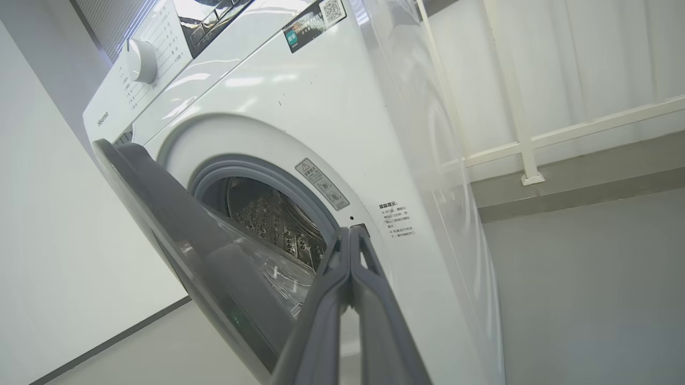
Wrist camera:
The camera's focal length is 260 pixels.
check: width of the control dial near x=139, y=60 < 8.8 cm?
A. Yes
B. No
A
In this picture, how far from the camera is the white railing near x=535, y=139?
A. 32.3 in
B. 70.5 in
A
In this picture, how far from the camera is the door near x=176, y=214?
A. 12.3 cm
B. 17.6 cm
B
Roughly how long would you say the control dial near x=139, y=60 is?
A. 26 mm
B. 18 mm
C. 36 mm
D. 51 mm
D
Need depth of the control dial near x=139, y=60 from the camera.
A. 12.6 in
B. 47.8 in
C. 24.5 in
A
